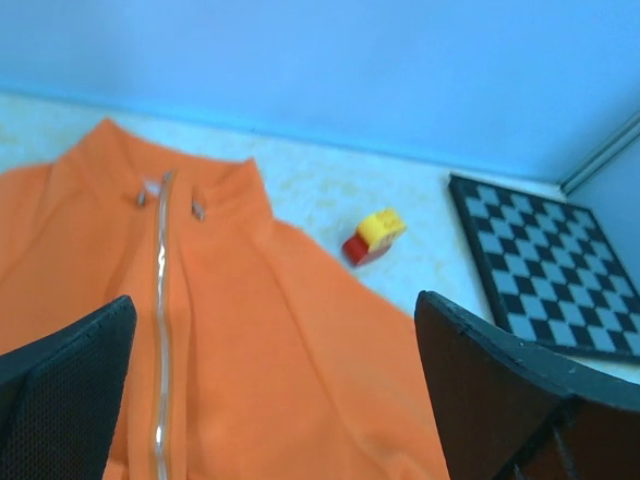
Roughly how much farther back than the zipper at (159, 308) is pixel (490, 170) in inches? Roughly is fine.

About 19 inches

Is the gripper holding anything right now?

No, nothing between its jaws

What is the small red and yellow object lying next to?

It is lying next to the orange garment, on the pale surface.

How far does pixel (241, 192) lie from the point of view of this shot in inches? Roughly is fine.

About 24 inches

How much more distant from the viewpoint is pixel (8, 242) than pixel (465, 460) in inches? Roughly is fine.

About 13 inches

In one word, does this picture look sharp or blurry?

Blurry

